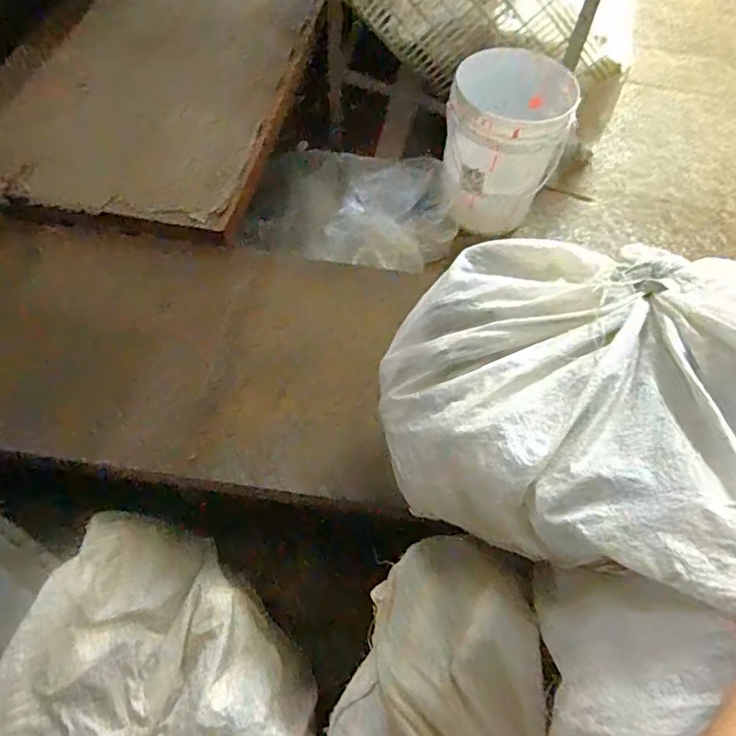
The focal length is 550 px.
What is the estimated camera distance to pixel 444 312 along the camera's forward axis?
2.376 feet

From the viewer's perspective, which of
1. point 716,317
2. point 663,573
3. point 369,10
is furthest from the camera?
point 369,10

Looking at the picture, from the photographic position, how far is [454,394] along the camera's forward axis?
68.1 centimetres

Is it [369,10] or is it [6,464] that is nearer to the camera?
[6,464]

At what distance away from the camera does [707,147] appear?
6.172 feet

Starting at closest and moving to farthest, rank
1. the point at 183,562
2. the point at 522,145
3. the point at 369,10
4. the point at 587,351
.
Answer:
the point at 587,351 → the point at 183,562 → the point at 522,145 → the point at 369,10

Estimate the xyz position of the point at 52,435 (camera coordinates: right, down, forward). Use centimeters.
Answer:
(-53.5, 11.4, 93.4)

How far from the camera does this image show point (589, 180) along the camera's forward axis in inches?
68.85

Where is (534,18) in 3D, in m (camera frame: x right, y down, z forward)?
(0.421, -0.883, 1.392)

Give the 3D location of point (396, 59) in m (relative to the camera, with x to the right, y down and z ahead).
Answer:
(0.081, -0.887, 1.584)

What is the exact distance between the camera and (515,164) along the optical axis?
4.508 ft

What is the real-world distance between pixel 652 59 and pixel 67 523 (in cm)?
235.6

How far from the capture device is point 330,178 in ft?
5.114

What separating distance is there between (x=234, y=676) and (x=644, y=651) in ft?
1.816

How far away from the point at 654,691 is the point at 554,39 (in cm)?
149.4

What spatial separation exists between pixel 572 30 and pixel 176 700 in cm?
166.2

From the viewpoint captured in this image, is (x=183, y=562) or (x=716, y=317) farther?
(x=183, y=562)

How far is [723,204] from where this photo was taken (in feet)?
5.638

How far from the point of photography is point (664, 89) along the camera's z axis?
1.970m

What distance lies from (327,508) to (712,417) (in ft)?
1.765

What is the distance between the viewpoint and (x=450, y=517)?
686mm

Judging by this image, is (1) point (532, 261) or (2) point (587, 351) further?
(1) point (532, 261)

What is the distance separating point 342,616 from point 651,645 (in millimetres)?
450
